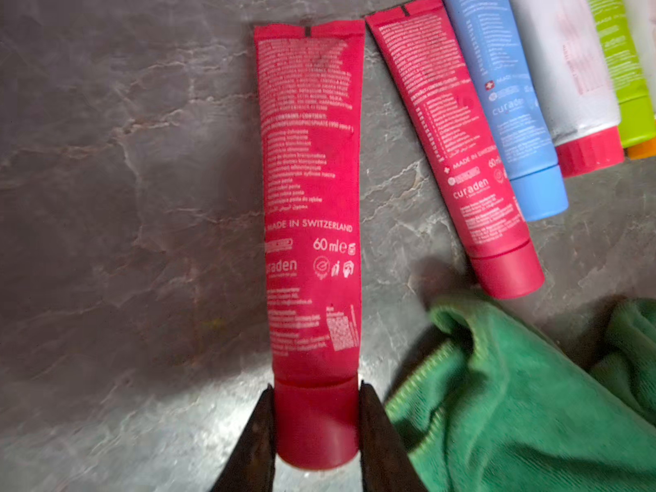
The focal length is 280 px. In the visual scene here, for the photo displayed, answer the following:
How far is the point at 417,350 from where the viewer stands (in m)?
0.154

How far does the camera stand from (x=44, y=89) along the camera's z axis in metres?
0.101

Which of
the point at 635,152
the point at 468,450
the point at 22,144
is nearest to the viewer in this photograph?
the point at 22,144

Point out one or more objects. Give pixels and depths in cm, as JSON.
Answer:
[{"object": "table", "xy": [75, 213], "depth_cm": 10.5}, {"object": "red toothpaste tube", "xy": [310, 191], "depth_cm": 9.2}]

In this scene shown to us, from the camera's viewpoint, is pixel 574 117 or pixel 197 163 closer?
pixel 197 163

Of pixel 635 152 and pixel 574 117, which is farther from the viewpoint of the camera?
pixel 635 152

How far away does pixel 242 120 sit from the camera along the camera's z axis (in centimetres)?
12.3

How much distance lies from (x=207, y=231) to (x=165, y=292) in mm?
30

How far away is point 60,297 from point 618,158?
27.5cm

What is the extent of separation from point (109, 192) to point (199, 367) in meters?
0.079

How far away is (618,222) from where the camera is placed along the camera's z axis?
202mm

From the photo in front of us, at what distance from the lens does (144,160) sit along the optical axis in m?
0.112

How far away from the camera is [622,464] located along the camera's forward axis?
5.13 inches

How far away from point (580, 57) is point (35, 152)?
0.261 metres

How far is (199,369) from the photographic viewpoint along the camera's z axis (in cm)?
12.0

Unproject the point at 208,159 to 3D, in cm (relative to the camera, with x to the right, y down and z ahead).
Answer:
(-5.3, -3.6, 11.9)

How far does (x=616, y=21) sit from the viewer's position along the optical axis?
0.163 metres

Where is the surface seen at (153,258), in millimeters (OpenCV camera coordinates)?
(-74, 5, 113)
